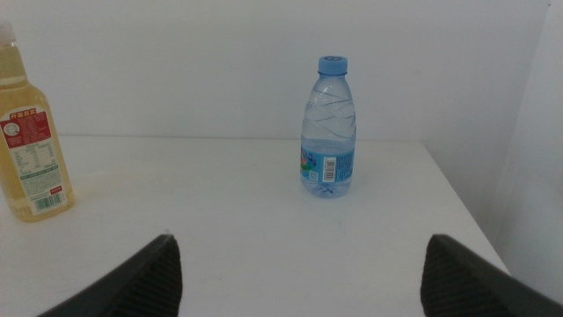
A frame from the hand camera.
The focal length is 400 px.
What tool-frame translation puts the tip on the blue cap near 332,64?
4.8 cm to the right, 2.2 cm up and 33.3 cm forward to reach the blue cap near 332,64.
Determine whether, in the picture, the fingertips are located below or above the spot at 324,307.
The fingertips appear above the spot at 324,307 in the picture.
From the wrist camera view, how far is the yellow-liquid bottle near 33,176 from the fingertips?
Something like 39.6 cm.
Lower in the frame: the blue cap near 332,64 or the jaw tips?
The jaw tips are lower in the frame.
